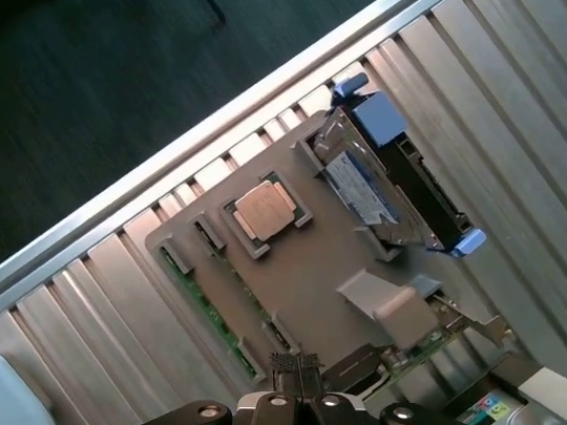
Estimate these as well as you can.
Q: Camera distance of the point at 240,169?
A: 14.9 in.
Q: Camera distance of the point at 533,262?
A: 15.7 in.
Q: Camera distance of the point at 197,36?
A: 49.4 in.
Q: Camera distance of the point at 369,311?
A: 11.1 in.
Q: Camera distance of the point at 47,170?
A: 47.4 in.
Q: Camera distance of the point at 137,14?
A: 49.2 in.
